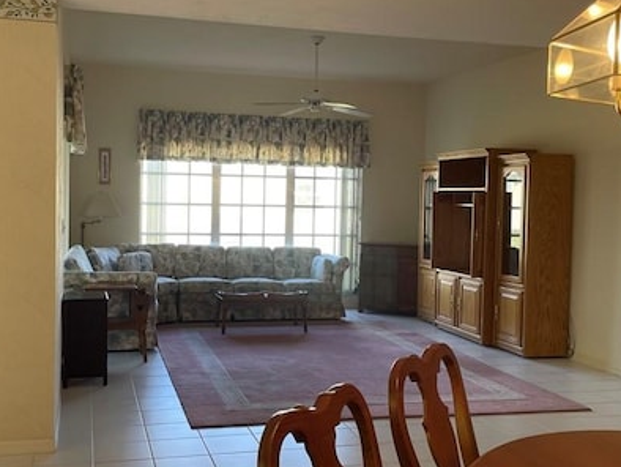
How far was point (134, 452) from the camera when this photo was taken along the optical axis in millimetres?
3678

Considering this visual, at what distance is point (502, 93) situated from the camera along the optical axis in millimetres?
7312

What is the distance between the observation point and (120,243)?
804 cm

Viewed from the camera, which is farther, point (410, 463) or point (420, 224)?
point (420, 224)

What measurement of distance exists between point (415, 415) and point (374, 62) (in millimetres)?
4266

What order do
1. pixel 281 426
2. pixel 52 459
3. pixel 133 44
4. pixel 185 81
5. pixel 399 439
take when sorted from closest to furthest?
pixel 281 426 → pixel 399 439 → pixel 52 459 → pixel 133 44 → pixel 185 81

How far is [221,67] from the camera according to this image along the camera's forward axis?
8006mm

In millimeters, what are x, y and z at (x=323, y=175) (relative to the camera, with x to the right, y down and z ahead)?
(162, -708, 8832)

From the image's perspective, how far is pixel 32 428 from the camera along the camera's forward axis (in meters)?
3.69

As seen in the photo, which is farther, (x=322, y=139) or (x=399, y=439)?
(x=322, y=139)

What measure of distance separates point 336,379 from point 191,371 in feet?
3.63

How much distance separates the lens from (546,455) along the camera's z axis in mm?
1780

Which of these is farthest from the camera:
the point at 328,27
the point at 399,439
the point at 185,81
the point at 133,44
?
the point at 185,81

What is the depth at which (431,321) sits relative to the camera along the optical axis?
312 inches

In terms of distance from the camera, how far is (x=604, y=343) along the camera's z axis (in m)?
5.90

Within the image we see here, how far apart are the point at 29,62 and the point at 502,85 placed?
16.6 ft

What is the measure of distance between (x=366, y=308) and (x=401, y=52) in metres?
3.12

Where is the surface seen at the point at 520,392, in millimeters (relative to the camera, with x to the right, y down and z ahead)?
(1469, 1109, 5044)

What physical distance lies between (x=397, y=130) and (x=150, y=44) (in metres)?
3.43

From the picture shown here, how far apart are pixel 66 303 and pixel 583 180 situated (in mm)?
4321

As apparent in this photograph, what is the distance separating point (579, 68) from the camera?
209 centimetres

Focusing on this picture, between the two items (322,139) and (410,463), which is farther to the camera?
(322,139)

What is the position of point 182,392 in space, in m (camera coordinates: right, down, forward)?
(-0.88, 1.08, 4.82)
